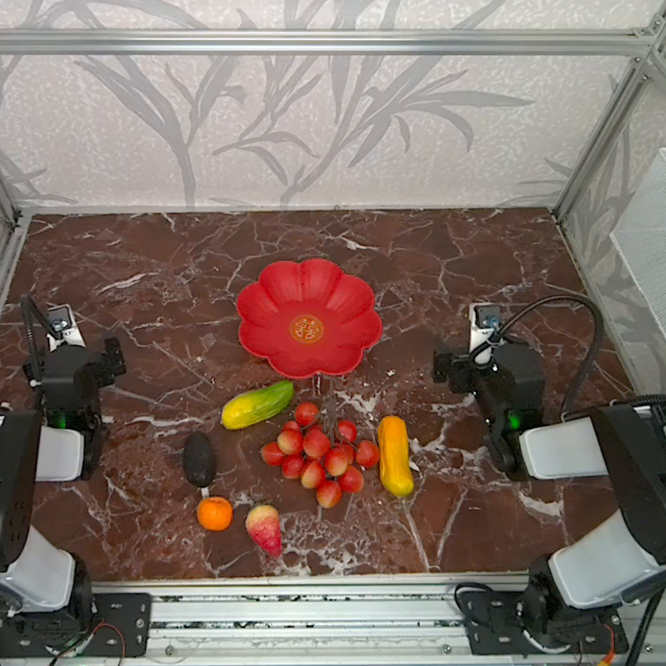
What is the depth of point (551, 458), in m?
0.654
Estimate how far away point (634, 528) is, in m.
0.496
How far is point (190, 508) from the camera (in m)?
0.852
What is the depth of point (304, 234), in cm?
119.8
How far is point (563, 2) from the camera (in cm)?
94.1
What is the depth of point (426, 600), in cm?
79.0
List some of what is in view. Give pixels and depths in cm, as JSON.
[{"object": "aluminium frame crossbar", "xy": [589, 42], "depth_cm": 96.1}]
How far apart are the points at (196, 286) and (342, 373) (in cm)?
32.8
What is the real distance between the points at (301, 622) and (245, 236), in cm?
68.8
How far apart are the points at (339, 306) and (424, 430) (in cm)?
26.3
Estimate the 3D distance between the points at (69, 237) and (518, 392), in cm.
87.9
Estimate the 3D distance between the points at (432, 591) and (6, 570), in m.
0.581
